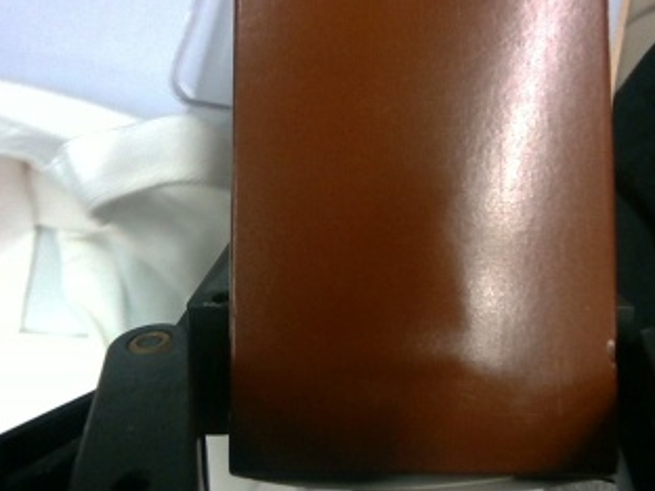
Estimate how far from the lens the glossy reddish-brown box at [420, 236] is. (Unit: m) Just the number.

0.070

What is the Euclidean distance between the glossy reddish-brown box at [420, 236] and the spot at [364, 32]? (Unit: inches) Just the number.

1.3

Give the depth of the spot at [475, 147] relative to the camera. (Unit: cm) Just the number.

7.0

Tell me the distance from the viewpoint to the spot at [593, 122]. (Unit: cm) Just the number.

6.8

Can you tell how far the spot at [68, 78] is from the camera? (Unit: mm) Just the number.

270

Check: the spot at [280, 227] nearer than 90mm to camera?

yes

